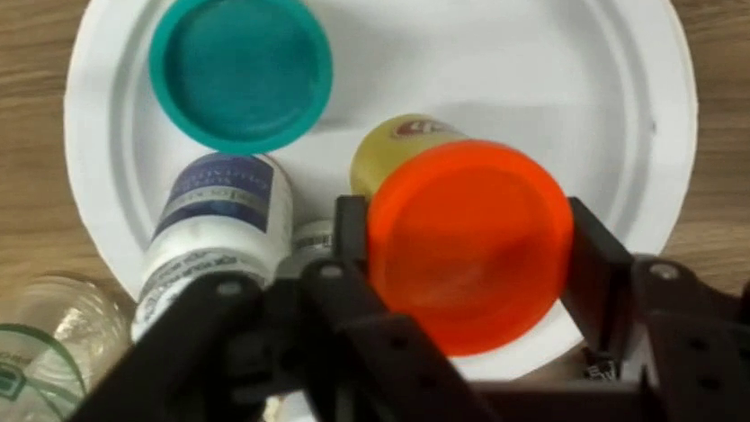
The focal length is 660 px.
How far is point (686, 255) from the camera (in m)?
0.270
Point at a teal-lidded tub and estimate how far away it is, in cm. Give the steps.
Location: (242, 63)
Endpoints: (169, 117), (312, 14)
Span in pixels = √((312 - 169)² + (117 - 14)²) = 176 px
Actual span ≈ 5.0 cm
Distance = focal length · actual span / span in pixels = 660 · 5.0 / 176 = 18.8 cm
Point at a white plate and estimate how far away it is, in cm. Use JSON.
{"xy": [471, 25], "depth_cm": 23.1}
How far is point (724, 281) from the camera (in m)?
0.275
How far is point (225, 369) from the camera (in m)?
0.104
